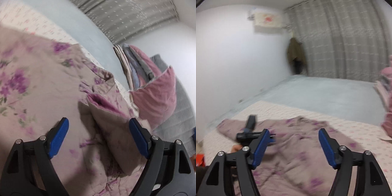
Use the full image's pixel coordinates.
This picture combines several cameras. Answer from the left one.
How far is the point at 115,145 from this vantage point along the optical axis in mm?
132

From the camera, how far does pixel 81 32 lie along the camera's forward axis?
361mm

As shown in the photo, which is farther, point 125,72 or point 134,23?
point 134,23

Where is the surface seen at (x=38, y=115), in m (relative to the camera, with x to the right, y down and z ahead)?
(-0.068, 0.020, 0.089)

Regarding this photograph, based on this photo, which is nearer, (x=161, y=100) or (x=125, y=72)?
(x=161, y=100)

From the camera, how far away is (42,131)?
3.33 inches

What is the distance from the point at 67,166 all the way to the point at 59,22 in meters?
0.406

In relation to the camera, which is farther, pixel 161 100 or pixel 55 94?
pixel 161 100

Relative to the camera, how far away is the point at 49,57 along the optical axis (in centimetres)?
13.1

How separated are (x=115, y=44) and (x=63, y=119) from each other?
7.883ft

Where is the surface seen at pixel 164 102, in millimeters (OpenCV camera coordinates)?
(452, 34, 515)

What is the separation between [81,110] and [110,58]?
548 mm

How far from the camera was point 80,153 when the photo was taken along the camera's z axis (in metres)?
0.112

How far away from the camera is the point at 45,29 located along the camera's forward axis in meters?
0.162

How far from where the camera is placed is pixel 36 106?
0.091 meters

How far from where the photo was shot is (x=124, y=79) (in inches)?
27.16

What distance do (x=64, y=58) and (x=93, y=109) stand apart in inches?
4.37
